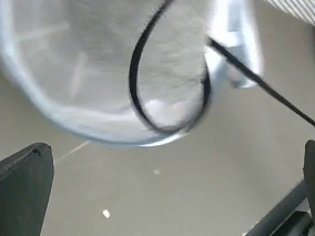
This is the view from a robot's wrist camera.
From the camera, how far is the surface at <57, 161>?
36.0 cm
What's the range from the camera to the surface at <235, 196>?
47.0 cm
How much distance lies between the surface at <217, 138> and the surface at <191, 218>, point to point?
8.7 cm
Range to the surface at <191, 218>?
43.8 cm
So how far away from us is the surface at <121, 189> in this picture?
39.4 cm
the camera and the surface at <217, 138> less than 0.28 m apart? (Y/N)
N
